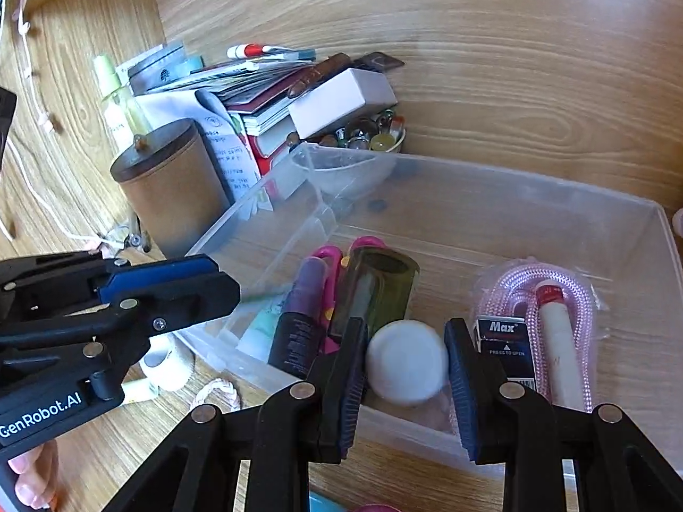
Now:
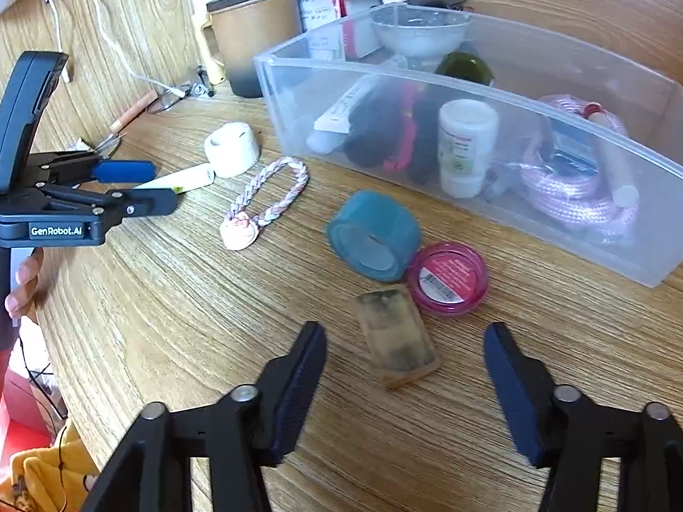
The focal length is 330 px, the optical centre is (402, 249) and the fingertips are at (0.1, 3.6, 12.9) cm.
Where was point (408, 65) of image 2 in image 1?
[334, 213]
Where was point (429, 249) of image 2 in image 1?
out of view
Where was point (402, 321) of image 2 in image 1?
out of view
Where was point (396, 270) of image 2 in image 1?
out of view
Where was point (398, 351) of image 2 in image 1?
out of view
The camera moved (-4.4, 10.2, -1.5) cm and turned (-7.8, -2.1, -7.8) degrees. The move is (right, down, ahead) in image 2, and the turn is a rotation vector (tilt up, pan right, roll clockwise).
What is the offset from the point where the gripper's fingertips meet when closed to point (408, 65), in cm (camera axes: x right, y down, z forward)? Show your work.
Match in image 1: (334, 213)
Lens distortion: too large to triangulate
Estimated depth: about 28.0 cm
Right of the camera: about 0.6 cm
Down from the camera: about -17.6 cm
From the fingertips = (right, down, depth) - fingertips = (0.6, -17.6, 28.0) - (0.1, 3.6, 12.9) = (0.5, -21.2, 15.1) cm
Would closing now pinch that exact spot? no
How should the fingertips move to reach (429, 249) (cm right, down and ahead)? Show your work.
Match in image 1: out of view, so can't triangulate
Estimated depth: about 15.0 cm
Right of the camera = (x - centre x) * depth / focal length = (429 - 402) * 15.0 / 330 = 1.2 cm
Down from the camera = (y - centre y) * depth / focal length = (249 - 249) * 15.0 / 330 = 0.0 cm
From the fingertips = (right, down, depth) - fingertips = (1.2, 0.0, 15.0) - (0.1, 3.6, 12.9) = (1.1, -3.6, 2.1) cm
Would closing now pinch that exact spot? no
